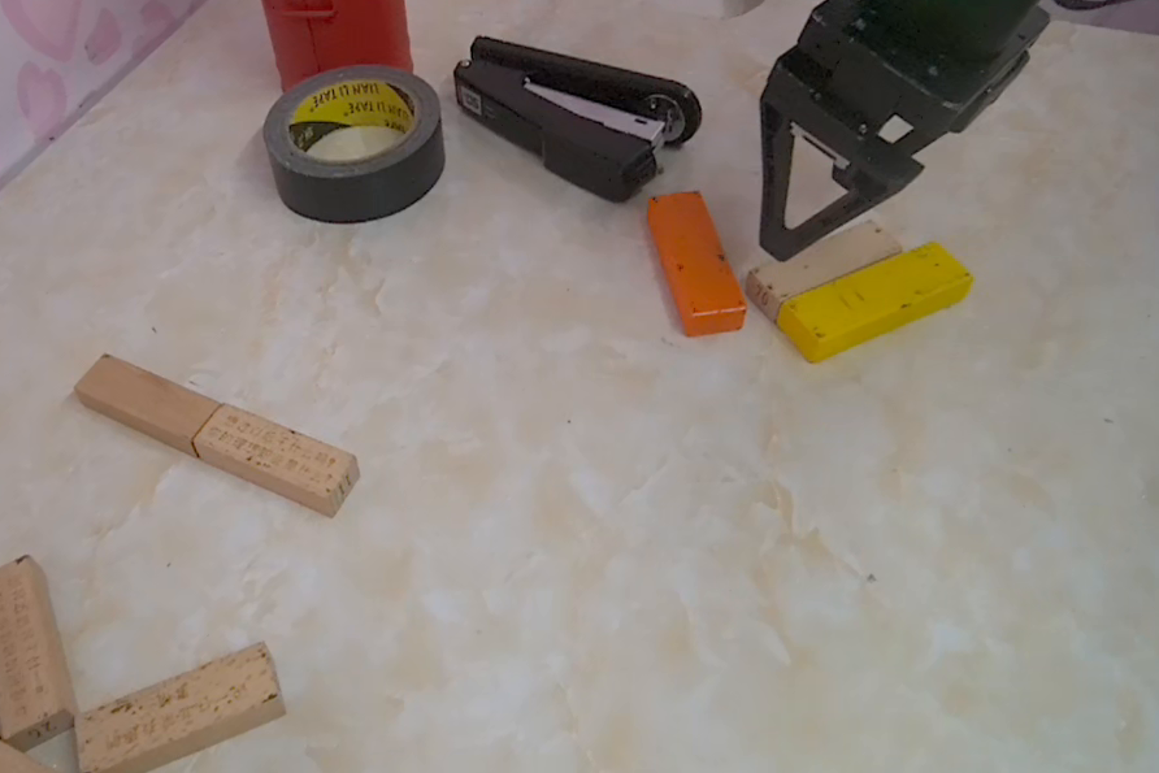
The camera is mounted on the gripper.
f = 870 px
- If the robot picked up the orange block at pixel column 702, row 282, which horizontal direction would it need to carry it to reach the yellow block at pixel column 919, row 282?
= right
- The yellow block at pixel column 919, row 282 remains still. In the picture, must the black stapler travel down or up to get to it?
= down
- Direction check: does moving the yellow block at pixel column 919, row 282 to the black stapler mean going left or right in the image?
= left
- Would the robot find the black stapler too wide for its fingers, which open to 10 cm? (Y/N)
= N.
